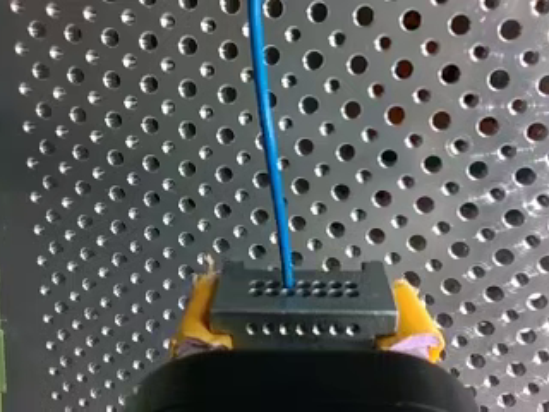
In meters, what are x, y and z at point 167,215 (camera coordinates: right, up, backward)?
(-0.058, -0.005, -0.283)

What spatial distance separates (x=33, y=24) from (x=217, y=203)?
0.12 meters

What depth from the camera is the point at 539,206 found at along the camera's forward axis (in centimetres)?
23.0

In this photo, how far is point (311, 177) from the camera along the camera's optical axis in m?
0.25

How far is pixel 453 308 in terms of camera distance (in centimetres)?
25.6

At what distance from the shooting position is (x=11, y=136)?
0.29 meters

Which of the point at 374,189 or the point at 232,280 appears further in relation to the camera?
the point at 374,189

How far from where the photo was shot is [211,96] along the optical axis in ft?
0.83

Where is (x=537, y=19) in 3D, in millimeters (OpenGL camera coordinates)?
(106, 75, -207)

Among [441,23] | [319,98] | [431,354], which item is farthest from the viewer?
[319,98]

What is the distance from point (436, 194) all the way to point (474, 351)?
0.09 metres

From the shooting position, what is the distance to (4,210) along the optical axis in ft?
1.01

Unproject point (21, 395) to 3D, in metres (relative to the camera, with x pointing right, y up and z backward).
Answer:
(-0.171, -0.129, -0.356)

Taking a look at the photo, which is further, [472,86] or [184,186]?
[184,186]

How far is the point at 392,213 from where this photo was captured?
24.9cm

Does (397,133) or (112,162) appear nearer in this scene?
(397,133)

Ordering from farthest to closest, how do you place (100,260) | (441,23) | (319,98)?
(100,260) > (319,98) > (441,23)

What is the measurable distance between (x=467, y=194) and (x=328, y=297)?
14.5 centimetres

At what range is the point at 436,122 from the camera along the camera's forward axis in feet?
0.76

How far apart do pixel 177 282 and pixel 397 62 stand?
0.17 metres

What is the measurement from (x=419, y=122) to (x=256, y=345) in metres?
0.15

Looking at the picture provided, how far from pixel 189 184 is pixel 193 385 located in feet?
0.66

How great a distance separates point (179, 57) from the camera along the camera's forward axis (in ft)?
0.82
